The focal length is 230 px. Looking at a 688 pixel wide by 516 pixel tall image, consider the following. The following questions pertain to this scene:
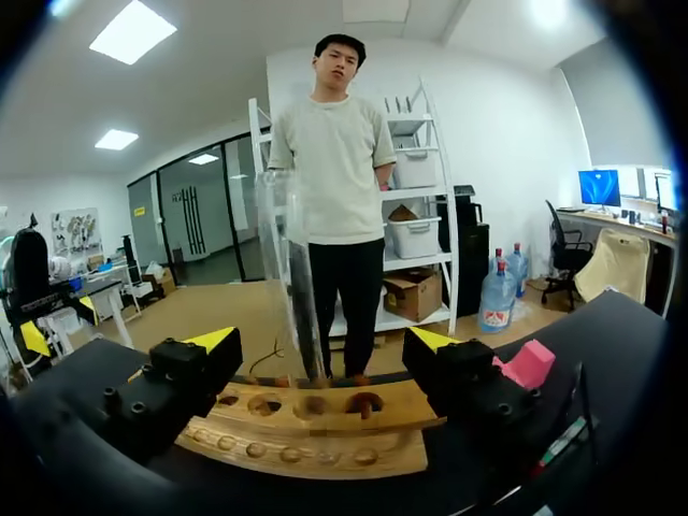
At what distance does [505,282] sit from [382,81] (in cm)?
182.8

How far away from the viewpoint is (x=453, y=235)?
1248 mm

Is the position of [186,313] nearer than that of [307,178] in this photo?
No

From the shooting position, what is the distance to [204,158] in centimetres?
306.0

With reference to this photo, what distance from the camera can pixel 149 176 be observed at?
10.752 feet

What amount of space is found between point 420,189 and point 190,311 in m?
2.734

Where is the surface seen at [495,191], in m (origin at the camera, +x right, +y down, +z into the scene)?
(1.457, -0.519, 1.568)

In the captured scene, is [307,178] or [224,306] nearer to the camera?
[307,178]

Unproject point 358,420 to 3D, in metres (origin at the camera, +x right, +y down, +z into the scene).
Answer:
(0.015, 0.088, 0.093)

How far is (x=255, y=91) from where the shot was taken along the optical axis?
92.09 inches

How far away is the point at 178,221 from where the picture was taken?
3.327 m

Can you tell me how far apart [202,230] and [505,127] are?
14.014 feet

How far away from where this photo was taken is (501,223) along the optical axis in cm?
161.7

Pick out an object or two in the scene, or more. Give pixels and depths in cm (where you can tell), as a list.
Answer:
- clear test tube [292,269]
- wooden rack [313,431]: 9.0 cm

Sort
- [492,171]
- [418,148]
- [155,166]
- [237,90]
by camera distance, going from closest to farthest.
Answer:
[418,148]
[492,171]
[237,90]
[155,166]

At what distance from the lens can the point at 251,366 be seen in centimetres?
135.7

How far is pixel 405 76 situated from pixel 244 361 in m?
2.636

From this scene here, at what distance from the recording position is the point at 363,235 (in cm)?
84.6
